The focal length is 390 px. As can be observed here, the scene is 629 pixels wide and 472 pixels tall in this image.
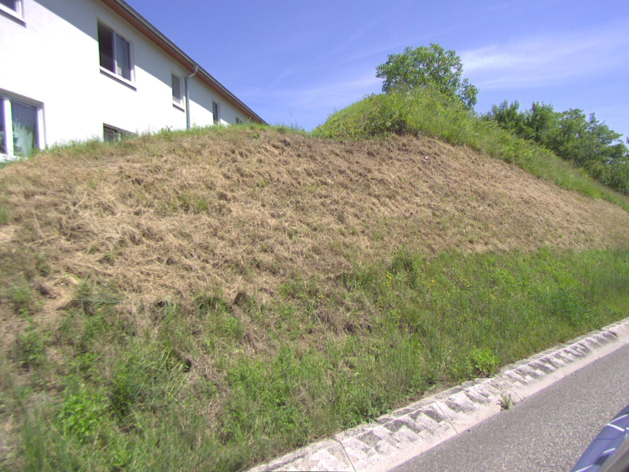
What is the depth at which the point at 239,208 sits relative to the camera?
4846 mm

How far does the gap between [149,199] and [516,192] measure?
10.1 metres

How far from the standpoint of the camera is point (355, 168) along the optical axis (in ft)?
23.5

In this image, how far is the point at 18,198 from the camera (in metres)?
3.51

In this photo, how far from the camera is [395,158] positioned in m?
8.41

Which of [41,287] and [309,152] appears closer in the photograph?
[41,287]

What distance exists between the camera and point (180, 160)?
525 centimetres

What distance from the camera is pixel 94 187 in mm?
4169

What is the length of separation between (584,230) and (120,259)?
1322 cm

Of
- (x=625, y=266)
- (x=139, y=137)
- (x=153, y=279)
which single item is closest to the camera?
(x=153, y=279)

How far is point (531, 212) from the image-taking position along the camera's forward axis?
10180 mm

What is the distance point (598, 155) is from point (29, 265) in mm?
53244

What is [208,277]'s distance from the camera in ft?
12.2

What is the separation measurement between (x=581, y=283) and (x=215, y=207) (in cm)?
685

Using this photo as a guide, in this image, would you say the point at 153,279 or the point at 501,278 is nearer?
the point at 153,279

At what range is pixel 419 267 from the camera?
4546 mm

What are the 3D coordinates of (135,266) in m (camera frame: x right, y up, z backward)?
(-1.63, -0.26, -3.51)

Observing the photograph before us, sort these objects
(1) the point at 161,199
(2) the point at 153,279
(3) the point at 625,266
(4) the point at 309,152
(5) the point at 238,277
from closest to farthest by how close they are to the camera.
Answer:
(2) the point at 153,279 < (5) the point at 238,277 < (1) the point at 161,199 < (4) the point at 309,152 < (3) the point at 625,266

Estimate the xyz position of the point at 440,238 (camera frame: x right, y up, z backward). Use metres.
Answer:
(2.05, -0.05, -6.42)

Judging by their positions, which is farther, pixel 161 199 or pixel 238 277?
pixel 161 199

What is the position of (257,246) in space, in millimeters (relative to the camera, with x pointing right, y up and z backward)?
(-661, -113, -4509)

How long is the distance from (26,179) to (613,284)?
960cm

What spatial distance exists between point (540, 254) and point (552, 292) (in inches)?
91.4
